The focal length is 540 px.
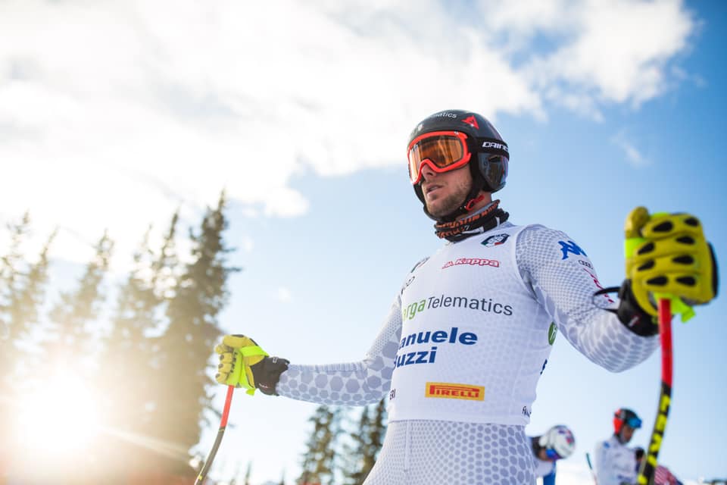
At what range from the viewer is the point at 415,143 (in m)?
4.11

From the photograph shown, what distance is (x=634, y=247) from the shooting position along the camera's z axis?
210cm

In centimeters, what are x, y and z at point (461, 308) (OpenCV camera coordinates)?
(56, 38, 312)

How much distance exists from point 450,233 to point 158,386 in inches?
992

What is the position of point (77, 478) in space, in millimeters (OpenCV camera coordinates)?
(-9290, 7665, 17594)

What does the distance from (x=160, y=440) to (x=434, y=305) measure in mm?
24749

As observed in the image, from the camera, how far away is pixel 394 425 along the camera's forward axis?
3119 mm

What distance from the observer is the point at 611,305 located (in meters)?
2.53

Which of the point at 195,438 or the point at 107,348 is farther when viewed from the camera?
the point at 107,348

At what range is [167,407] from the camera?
2527 centimetres

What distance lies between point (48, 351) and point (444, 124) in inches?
2032

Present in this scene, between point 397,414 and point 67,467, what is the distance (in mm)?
18193

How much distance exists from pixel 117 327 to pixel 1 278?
13.2 metres

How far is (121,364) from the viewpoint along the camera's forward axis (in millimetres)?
32250

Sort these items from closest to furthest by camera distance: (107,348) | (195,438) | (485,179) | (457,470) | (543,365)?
(457,470)
(543,365)
(485,179)
(195,438)
(107,348)

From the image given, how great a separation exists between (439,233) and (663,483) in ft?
25.1

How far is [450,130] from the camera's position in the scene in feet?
12.9

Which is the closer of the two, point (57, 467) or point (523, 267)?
point (523, 267)

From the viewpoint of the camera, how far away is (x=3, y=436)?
14.9m

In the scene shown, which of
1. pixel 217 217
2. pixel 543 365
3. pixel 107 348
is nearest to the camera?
pixel 543 365

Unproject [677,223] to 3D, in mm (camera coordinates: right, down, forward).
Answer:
(1126, -67, 1942)

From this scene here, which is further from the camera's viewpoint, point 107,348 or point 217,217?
point 107,348

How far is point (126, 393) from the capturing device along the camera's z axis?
2706cm
